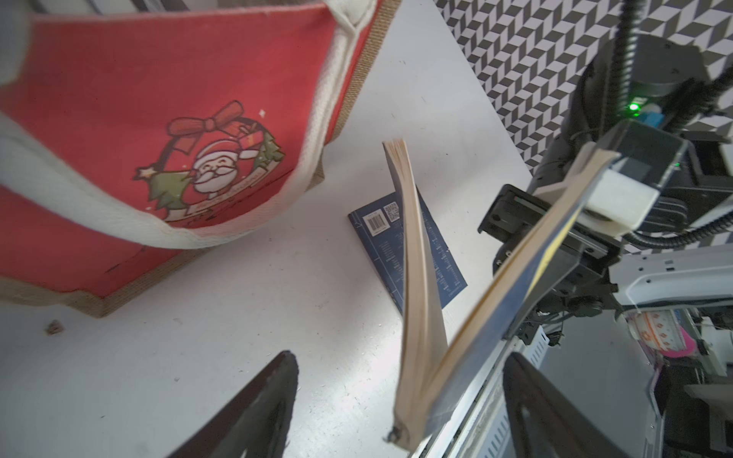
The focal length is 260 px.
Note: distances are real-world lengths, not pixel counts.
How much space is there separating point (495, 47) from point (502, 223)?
0.633 meters

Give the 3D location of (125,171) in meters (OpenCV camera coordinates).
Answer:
(-0.134, -0.032, 0.134)

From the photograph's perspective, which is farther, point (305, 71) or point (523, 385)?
point (305, 71)

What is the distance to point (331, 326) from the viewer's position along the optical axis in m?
0.333

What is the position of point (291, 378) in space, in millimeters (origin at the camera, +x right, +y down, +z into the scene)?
(-31, 47, 90)

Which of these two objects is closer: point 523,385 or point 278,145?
point 523,385

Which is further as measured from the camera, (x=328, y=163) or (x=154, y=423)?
(x=328, y=163)

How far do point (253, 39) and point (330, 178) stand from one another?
29.0cm

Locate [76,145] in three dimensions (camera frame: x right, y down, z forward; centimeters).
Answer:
(-12.8, -3.6, 10.7)

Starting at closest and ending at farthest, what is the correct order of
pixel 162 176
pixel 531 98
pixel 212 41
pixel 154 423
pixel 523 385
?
pixel 523 385 → pixel 212 41 → pixel 162 176 → pixel 154 423 → pixel 531 98

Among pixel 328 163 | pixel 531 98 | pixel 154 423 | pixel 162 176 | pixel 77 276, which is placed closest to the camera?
pixel 162 176

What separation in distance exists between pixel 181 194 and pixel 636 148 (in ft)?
0.900

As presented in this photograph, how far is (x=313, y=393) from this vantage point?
0.298m

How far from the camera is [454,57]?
700 millimetres

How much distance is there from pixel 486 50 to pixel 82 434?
904 millimetres

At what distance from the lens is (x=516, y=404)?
8.2 centimetres

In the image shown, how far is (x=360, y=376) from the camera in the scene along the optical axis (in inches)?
12.96

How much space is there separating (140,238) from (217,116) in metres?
0.079

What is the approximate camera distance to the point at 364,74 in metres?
0.217

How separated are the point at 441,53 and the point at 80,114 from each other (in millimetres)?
757

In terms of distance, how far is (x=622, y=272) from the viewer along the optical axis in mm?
361

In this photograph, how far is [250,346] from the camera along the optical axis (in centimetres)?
28.4

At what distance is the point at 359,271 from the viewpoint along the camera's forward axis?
377 mm
